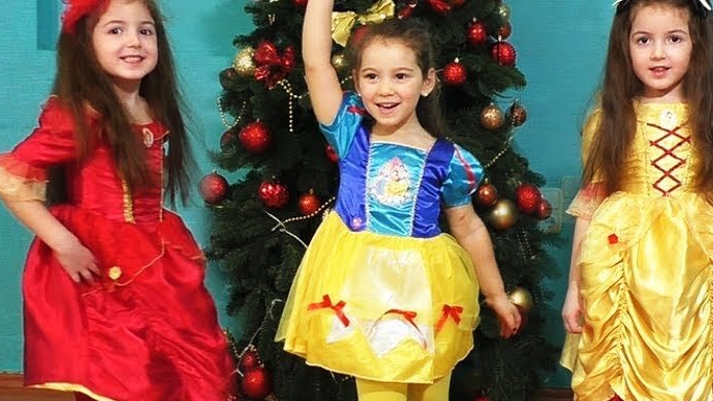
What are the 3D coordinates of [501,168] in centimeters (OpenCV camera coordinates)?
(43, -9, 311)

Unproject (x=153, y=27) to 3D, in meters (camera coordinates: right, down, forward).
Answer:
(-0.47, -0.40, 2.49)

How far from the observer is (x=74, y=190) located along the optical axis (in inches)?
97.8

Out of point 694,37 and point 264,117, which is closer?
point 694,37

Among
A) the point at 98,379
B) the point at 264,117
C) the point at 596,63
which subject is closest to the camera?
the point at 98,379

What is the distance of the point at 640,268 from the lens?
235 cm

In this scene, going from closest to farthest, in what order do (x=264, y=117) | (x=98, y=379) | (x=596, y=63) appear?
1. (x=98, y=379)
2. (x=264, y=117)
3. (x=596, y=63)

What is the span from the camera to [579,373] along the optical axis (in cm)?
245

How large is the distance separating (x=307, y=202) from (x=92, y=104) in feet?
2.61

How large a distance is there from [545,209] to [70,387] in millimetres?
1473

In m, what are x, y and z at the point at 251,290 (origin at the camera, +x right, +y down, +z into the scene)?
(-0.32, 0.27, 3.19)

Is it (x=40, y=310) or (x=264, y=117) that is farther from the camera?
(x=264, y=117)

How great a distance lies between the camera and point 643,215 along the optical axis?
7.88 feet

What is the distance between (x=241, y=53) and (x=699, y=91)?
4.40 feet

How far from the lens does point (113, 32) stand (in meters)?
2.43

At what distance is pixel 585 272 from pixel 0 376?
2563mm

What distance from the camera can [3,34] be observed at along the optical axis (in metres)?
3.98

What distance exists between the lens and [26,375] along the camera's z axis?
247cm

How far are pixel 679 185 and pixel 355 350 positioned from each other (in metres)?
0.84

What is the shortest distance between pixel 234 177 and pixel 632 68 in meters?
1.78

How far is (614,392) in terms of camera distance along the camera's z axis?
240cm

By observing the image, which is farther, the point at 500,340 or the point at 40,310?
the point at 500,340

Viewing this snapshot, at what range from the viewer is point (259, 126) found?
3040 millimetres
